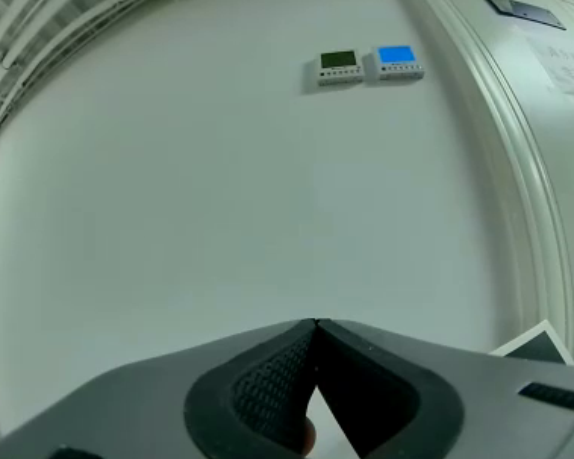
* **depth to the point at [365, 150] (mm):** 315
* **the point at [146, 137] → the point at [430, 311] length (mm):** 623
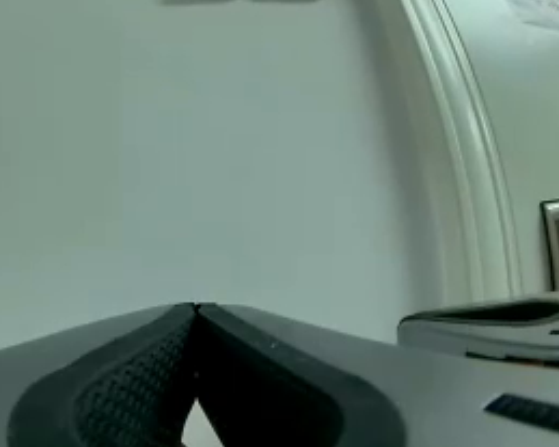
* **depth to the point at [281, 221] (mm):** 320
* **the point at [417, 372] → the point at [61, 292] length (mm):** 308
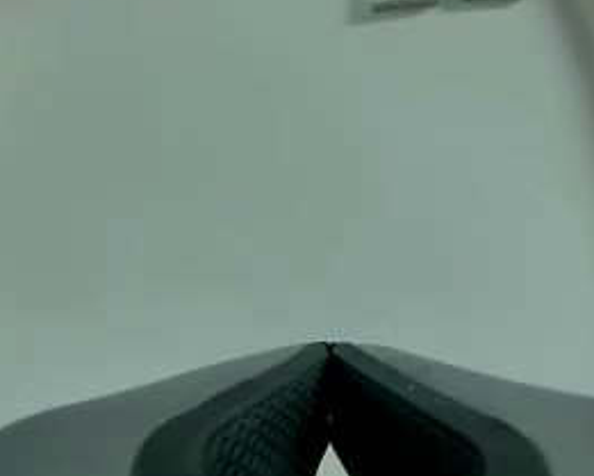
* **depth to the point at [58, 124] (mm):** 521
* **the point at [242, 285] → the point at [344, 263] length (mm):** 107
